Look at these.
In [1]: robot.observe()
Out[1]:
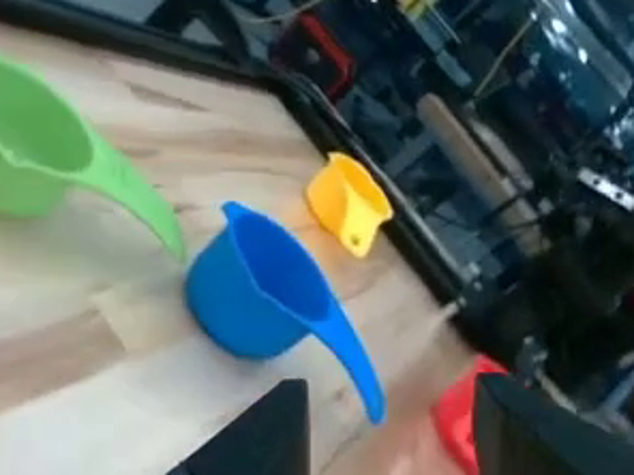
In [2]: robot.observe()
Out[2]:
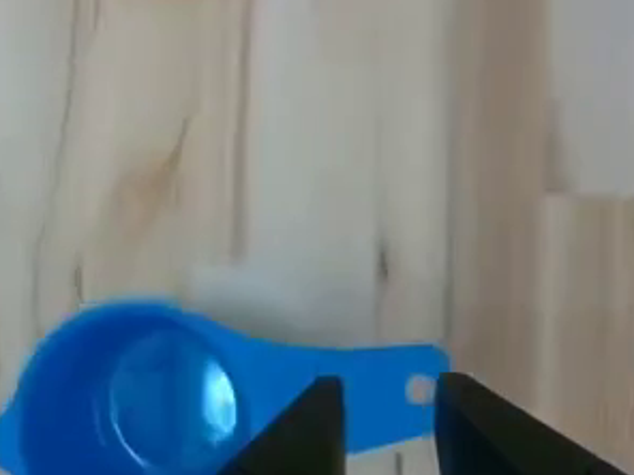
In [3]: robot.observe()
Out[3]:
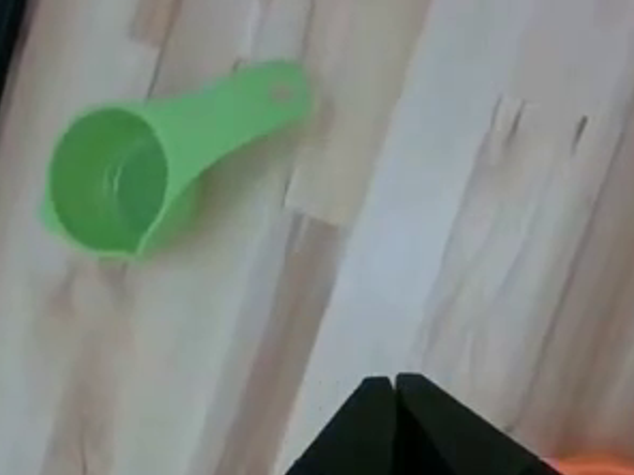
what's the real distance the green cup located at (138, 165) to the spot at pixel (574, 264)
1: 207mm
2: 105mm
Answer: 1
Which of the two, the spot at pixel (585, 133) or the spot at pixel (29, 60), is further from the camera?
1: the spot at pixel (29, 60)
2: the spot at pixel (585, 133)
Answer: 1
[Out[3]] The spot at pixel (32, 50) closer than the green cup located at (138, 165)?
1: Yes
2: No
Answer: 2
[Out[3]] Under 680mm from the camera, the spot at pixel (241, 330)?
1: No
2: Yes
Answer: 2
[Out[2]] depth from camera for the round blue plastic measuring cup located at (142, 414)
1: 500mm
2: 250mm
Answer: 2
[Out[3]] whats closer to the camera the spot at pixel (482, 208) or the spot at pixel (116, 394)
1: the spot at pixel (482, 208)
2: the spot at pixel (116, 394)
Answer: 1
